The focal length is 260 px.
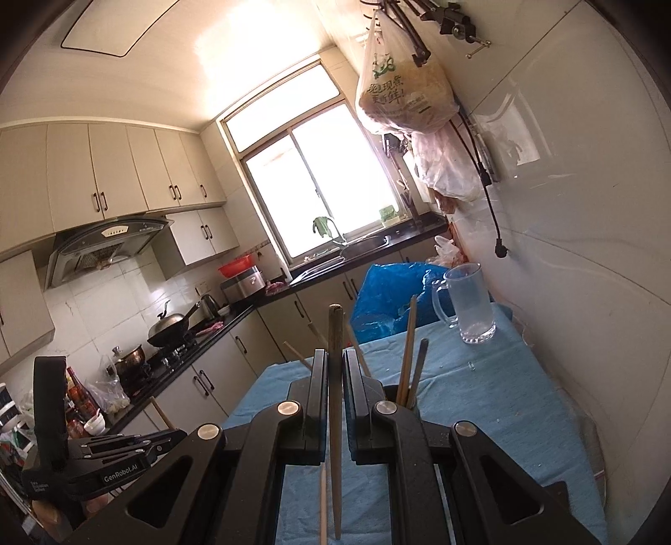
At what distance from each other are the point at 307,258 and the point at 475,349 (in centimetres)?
199.2

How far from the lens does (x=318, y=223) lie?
190.4 cm

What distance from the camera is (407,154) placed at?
146.7 cm

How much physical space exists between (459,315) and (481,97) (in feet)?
1.479

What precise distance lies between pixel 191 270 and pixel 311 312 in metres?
1.171

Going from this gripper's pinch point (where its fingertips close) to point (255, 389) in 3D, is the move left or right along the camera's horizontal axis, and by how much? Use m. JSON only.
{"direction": "left", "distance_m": 0.220}

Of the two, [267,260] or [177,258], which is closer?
[177,258]

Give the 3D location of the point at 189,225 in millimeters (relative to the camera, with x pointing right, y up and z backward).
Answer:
(-1113, 515, -1773)

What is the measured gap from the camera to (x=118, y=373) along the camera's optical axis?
0.874 meters

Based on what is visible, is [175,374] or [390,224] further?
[390,224]

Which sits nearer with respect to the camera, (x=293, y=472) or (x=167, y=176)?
(x=293, y=472)

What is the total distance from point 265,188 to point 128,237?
139.8 centimetres

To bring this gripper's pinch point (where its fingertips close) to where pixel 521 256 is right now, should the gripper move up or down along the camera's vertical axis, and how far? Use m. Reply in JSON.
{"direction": "up", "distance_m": 0.120}

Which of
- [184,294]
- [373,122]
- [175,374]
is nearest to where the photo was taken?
[373,122]

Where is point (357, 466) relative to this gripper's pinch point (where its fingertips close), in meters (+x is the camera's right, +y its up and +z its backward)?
(0.039, -0.229, -0.191)

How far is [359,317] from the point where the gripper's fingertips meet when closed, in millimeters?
764

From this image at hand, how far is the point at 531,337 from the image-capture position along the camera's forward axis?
0.570 metres

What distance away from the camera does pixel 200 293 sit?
2054 millimetres

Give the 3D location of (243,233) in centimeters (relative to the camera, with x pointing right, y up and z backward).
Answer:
(-81.7, 53.6, -228.1)

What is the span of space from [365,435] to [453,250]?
127.6cm

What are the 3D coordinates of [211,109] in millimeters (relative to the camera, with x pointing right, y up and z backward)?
(-1118, 1711, -1789)

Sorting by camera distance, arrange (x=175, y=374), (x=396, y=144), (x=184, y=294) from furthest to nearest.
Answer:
(x=184, y=294), (x=396, y=144), (x=175, y=374)

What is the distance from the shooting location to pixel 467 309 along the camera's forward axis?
453 millimetres

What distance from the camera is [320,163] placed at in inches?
79.70

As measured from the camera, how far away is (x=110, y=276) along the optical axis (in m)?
1.272

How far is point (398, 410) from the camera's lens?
0.074 m

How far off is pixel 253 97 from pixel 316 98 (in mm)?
641
